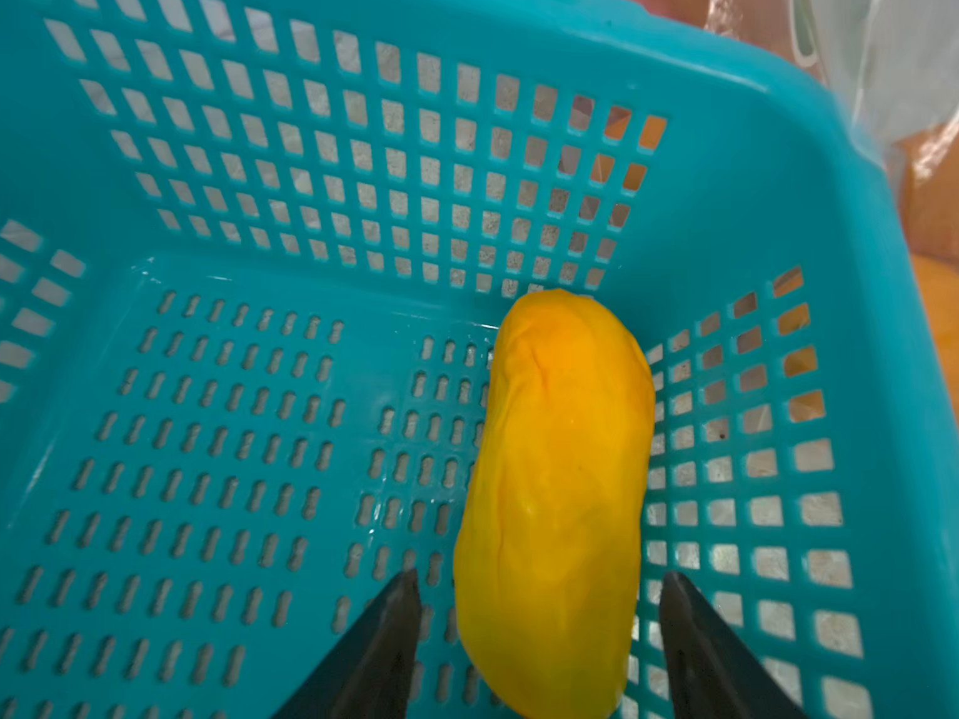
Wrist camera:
**Question:** Which direction, right or left, would a robot push the teal plastic lattice basket at (273,173) to get it to the smooth yellow mango? Return JSON.
**Answer:** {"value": "right"}

**Question:** If the goal is to widen the gap to the teal plastic lattice basket at (273,173), should the gripper travel up or down in the image? Return JSON.
**Answer:** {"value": "down"}

**Question:** Assuming the smooth yellow mango stays put, should the teal plastic lattice basket at (273,173) be carried down or up in the picture to reach it? Return JSON.
**Answer:** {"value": "down"}

**Question:** Would 20 mm of travel straight ahead put the fingertips further forward than the smooth yellow mango? Return JSON.
**Answer:** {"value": true}

**Question:** Is 150 mm forward too short, in the sense that the gripper's fingertips would stop short of the teal plastic lattice basket at (273,173)? Return JSON.
**Answer:** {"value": false}

